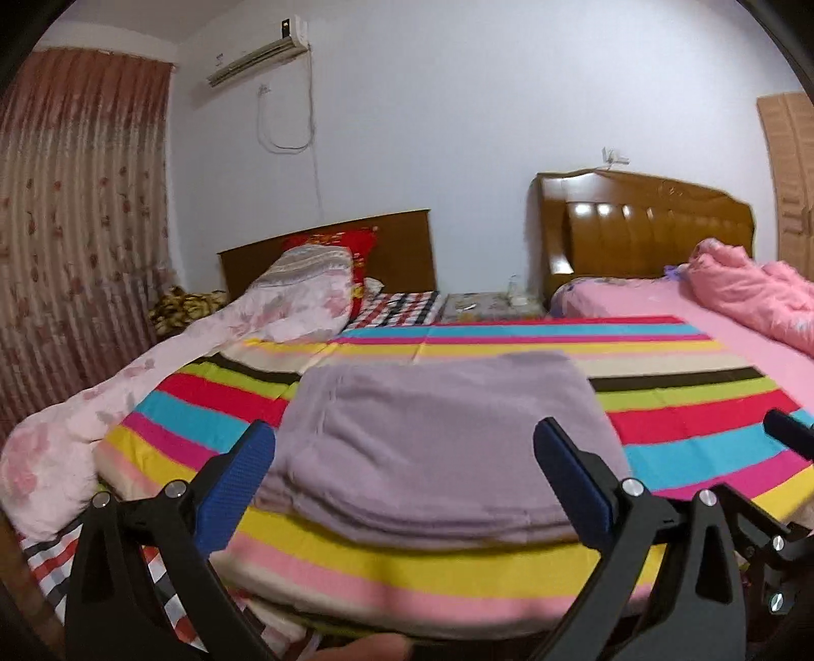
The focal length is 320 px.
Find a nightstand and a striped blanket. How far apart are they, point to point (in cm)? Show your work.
Nightstand: pixel (487, 306), depth ≈ 149.5 cm
Striped blanket: pixel (668, 386), depth ≈ 32.2 cm
Offset across the image ≈ 21.6 cm
Depth offset = 149.5 - 32.2 = 117.3 cm
Distance = √(offset across the image² + depth offset²) = √(21.6² + 117.3²) = 119.3 cm
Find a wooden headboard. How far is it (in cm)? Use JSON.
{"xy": [609, 223], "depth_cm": 131.4}
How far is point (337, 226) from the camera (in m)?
1.738
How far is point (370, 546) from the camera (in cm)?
20.3
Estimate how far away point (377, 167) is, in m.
1.602
